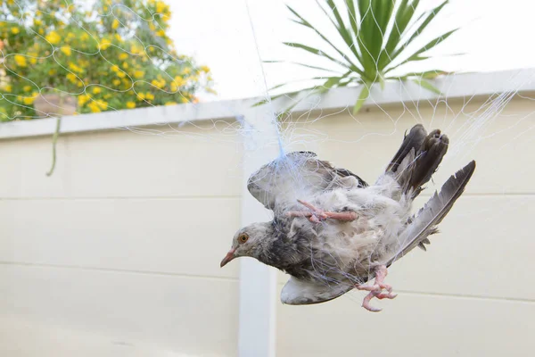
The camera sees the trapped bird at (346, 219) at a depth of 56.8 cm.
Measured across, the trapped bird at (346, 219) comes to 16.4 cm.
